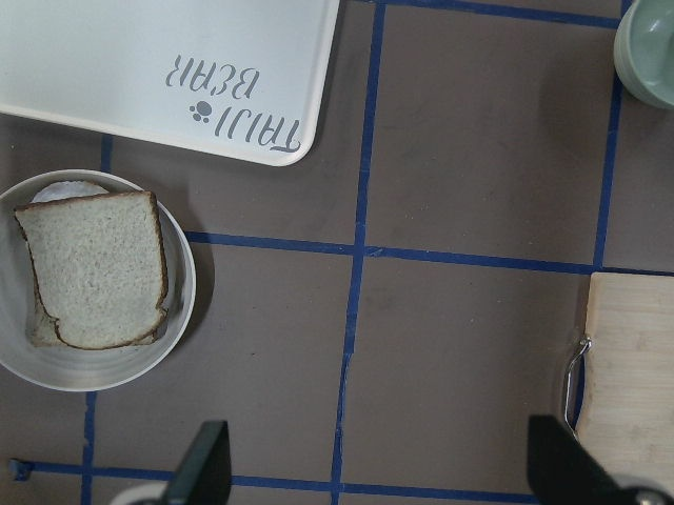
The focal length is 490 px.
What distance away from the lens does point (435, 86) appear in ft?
1.522

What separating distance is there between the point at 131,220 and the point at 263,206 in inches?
4.64

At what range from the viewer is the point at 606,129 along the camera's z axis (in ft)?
1.548

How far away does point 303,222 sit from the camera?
18.48 inches

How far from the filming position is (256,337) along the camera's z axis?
0.476m

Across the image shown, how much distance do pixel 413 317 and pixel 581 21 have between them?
0.325 meters

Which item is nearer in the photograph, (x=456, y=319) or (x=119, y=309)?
(x=119, y=309)

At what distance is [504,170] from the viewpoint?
47.2 centimetres

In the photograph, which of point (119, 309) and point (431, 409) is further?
point (431, 409)

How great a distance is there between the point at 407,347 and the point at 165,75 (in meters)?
0.345

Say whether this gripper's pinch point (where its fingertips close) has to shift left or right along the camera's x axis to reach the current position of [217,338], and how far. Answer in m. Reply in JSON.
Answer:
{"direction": "left", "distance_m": 0.130}

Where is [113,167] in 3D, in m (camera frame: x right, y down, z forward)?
(-0.213, -0.080, 0.462)

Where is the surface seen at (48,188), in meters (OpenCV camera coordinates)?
(-0.264, -0.058, 0.445)

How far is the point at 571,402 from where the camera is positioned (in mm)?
489

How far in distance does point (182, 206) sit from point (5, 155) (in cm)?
17.1

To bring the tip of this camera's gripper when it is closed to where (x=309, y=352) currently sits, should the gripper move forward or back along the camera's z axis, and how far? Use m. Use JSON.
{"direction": "forward", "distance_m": 0.318}

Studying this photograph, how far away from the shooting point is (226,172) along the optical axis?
0.464 metres

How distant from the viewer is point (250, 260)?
0.471m

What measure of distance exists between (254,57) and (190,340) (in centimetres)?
27.6

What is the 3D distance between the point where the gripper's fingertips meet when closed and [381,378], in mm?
330

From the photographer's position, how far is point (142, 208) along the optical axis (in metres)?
0.428

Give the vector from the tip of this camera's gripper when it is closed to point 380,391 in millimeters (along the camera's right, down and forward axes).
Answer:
(29, 80, 323)

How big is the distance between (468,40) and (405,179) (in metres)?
0.143

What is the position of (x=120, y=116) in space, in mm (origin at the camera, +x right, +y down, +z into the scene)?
(-203, -127, 455)
